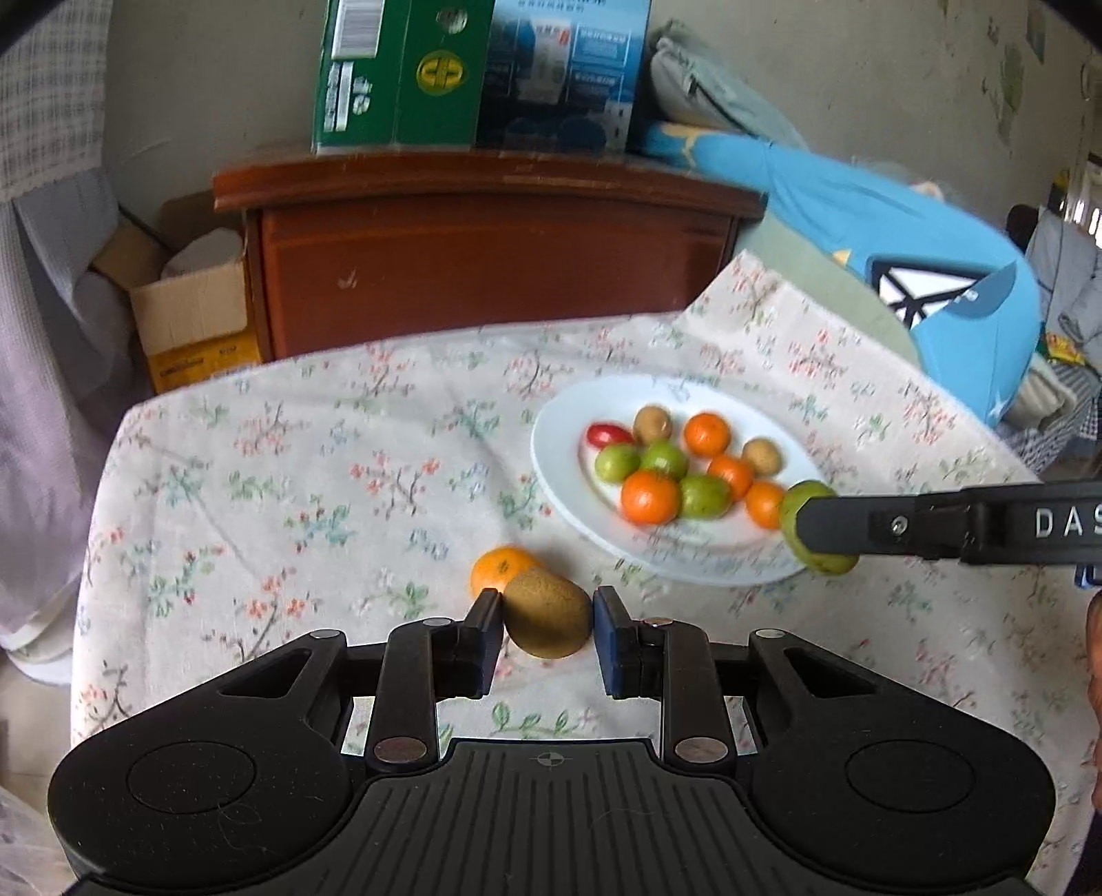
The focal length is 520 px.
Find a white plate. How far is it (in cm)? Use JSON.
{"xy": [706, 552], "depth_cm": 27.0}
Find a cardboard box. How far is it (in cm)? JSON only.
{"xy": [403, 67], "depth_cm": 24.6}
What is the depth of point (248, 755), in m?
0.053
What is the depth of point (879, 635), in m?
0.244
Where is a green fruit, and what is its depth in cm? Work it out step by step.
Location: (618, 462)
Endpoints: (594, 464), (639, 464)
Span in pixels = 639 − 594 = 45 px
Real span ≈ 2.7 cm
Depth = focal length × real span / span in pixels = 520 × 2.7 / 45 = 31.2 cm
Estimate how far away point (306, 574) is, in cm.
23.2
